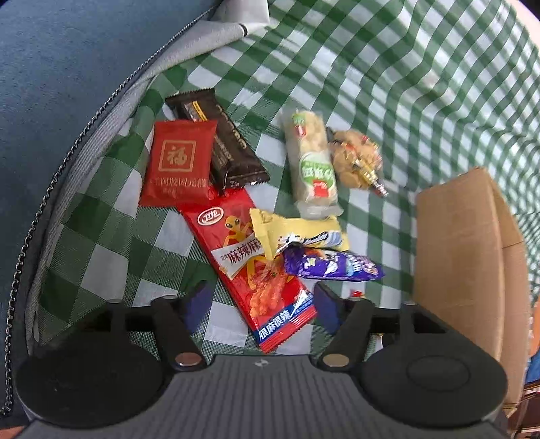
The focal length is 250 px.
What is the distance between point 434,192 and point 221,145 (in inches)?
12.37

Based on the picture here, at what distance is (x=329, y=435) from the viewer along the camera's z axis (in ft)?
0.11

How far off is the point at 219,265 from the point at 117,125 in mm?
148

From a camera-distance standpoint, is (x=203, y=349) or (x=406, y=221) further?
(x=406, y=221)

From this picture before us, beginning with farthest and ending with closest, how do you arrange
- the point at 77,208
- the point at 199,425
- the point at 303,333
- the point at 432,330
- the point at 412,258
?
the point at 412,258 → the point at 303,333 → the point at 77,208 → the point at 432,330 → the point at 199,425

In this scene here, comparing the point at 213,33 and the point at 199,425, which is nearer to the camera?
the point at 199,425

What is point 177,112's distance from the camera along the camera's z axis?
8.39 inches

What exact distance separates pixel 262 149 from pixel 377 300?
0.21 meters

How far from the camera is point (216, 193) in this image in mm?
208

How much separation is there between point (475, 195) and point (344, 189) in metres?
0.19

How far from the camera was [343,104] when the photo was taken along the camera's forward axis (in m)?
0.33

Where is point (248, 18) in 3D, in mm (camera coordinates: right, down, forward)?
(-20, -267, 241)

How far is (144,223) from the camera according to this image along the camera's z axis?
18.1cm

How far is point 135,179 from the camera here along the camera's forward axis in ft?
0.53

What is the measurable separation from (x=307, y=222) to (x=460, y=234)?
0.712 ft

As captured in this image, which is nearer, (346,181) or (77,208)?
(77,208)

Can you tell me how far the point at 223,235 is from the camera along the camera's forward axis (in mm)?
197

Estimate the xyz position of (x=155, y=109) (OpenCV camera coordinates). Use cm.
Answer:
(-9.6, -10.3, 19.1)

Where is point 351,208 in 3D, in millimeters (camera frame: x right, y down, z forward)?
(104, -20, 283)

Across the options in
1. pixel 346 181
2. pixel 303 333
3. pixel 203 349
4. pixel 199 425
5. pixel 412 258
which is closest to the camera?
pixel 199 425

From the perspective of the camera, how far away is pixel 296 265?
20.1 cm

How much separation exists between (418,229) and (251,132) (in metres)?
0.27

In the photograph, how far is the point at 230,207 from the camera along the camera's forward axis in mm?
207
